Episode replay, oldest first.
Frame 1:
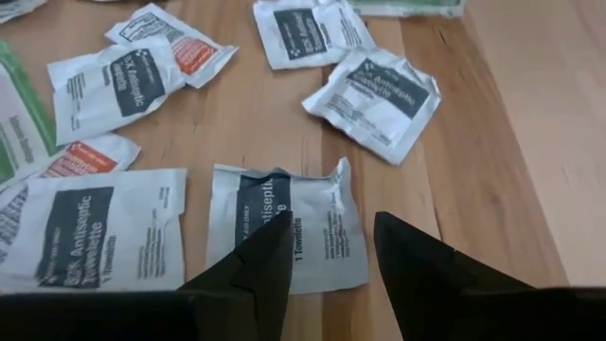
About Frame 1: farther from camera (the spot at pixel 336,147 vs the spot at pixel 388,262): The spot at pixel 336,147.
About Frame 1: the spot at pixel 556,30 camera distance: 17.9 centimetres.
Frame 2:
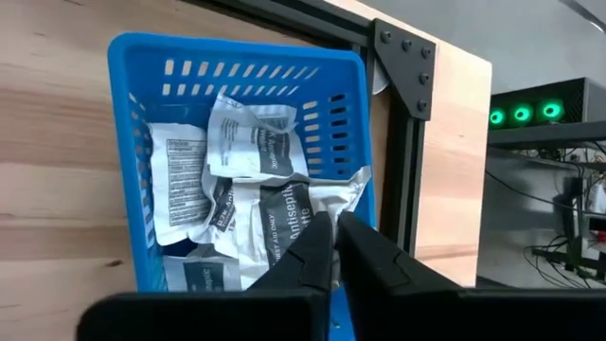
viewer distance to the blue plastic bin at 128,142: 10.3 centimetres.
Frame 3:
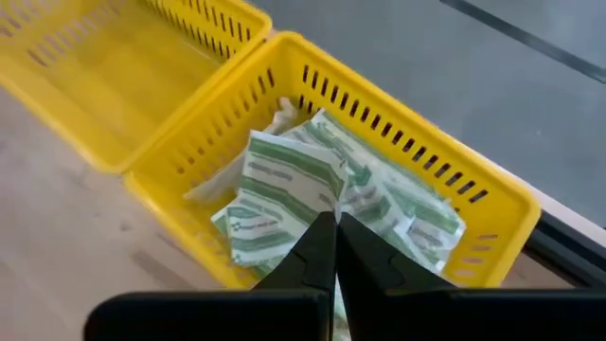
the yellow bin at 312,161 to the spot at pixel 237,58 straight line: 6.6 centimetres.
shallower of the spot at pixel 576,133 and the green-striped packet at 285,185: The green-striped packet at 285,185.
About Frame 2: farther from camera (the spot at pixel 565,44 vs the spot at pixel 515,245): The spot at pixel 565,44.
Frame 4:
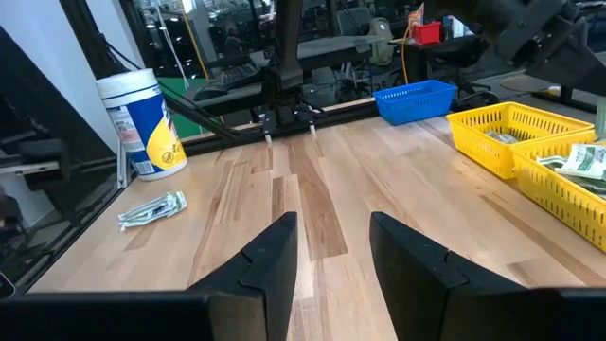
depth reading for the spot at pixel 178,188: 58.4 centimetres.
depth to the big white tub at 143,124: 59.1 centimetres.
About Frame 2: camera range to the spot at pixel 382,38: 20.1 centimetres.
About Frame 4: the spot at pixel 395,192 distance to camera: 43.2 centimetres.
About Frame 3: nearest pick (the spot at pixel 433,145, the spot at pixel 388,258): The spot at pixel 388,258.
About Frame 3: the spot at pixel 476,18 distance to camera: 132.9 centimetres.
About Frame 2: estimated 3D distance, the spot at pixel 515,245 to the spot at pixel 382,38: 163.1 centimetres.
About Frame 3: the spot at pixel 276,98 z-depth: 18.6 centimetres.
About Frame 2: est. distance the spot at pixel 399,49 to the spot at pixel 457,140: 11.7 centimetres.
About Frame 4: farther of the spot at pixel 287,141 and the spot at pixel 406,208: The spot at pixel 287,141.
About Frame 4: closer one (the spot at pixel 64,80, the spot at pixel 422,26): The spot at pixel 64,80.
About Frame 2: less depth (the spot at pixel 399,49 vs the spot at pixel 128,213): The spot at pixel 128,213.
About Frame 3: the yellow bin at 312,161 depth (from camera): 15.2 centimetres.
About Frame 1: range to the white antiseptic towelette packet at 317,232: 11.2 centimetres.
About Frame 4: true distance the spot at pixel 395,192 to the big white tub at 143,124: 48.7 centimetres.
